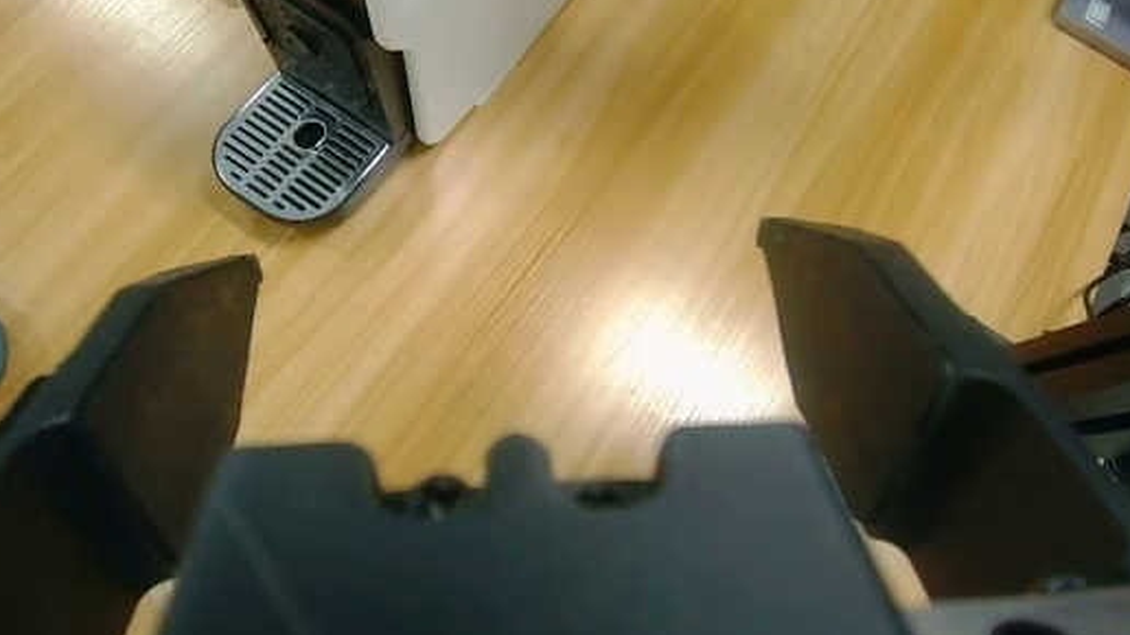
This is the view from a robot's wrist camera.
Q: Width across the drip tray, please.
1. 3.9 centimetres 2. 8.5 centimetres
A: 2
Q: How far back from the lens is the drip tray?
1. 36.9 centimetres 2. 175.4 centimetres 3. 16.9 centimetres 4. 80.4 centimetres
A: 1
